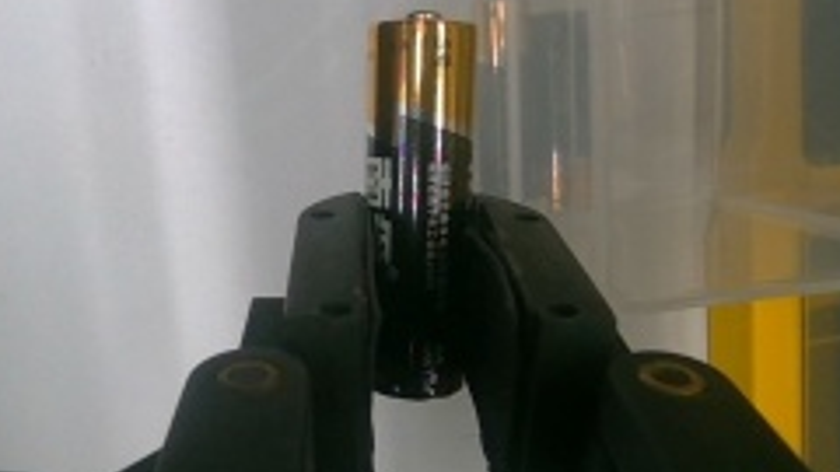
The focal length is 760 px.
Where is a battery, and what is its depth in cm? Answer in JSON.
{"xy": [421, 99], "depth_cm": 8.4}
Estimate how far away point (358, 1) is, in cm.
20.8
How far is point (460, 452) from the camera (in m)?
0.239
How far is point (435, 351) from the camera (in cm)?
8.9
